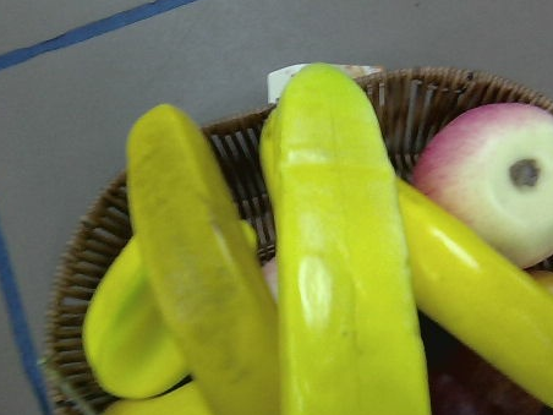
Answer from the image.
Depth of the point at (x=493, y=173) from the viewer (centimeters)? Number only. 24.5
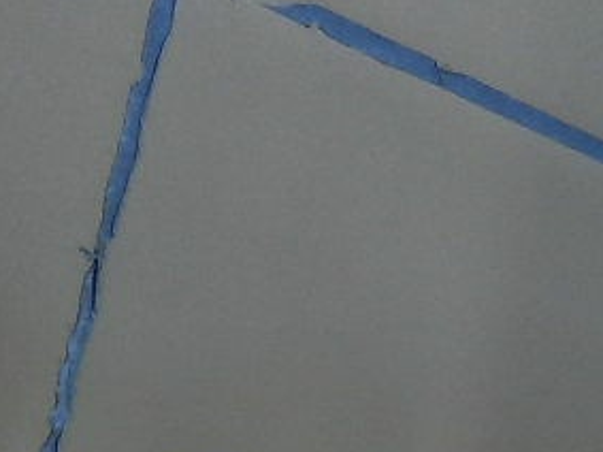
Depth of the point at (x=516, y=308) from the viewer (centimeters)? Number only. 45.1
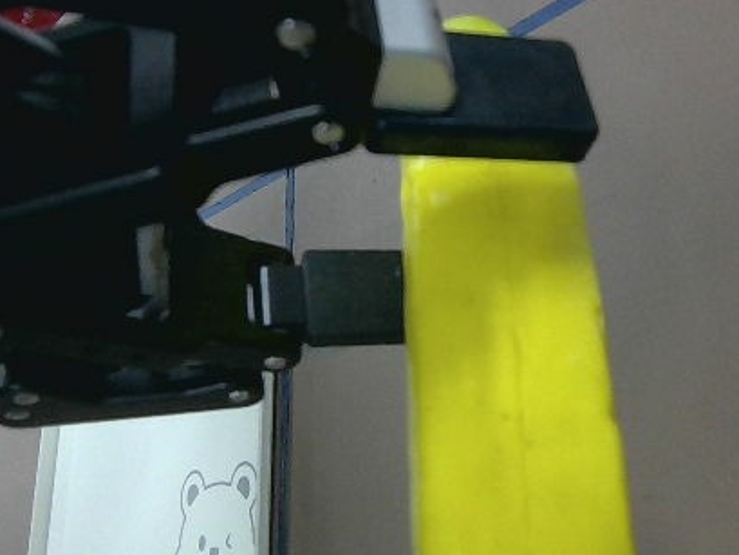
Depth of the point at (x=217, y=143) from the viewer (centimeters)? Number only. 12.0
